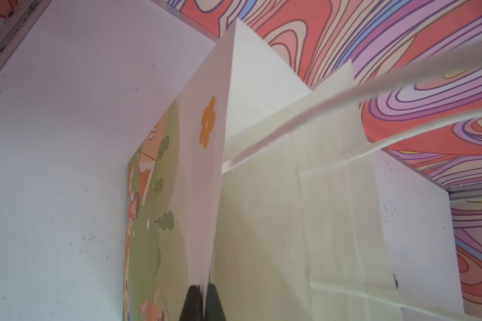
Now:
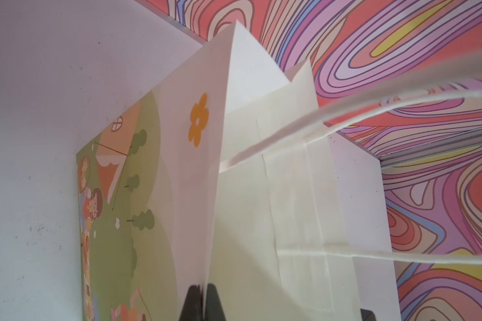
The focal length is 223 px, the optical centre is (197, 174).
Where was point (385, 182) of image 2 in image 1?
[455, 218]
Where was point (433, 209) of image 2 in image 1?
out of view
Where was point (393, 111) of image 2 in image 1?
[469, 139]
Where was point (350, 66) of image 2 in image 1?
[417, 87]
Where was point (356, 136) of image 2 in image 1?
[419, 163]
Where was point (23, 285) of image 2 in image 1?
[73, 289]
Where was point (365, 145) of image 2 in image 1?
[429, 174]
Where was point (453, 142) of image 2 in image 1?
out of view
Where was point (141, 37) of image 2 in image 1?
[192, 59]
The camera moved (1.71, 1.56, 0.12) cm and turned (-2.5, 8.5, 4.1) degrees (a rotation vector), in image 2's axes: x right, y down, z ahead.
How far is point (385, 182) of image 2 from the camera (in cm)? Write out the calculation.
In image 1: (455, 218)
Lens distortion: small
Corrected for the turn = (455, 218) rotated by (2.5, -8.5, -4.1) degrees = (389, 188)
Disparity in y = 188 - 182 = 6 px, too small to triangulate
Depth: about 82.7 cm
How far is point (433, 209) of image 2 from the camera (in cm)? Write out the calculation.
In image 1: out of view, so can't triangulate
Depth: about 69.0 cm
